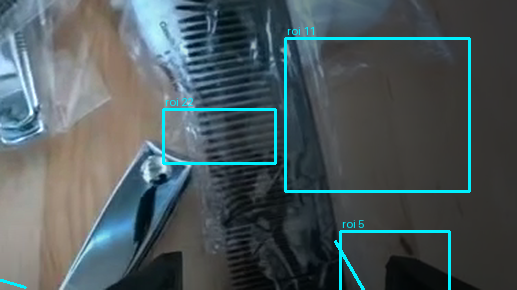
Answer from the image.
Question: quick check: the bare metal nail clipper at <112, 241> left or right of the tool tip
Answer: I'm going with left.

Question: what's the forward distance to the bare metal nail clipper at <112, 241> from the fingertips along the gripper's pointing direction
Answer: Roughly 9 mm.

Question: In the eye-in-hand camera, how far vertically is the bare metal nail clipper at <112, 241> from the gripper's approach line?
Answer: It's 3 mm up.

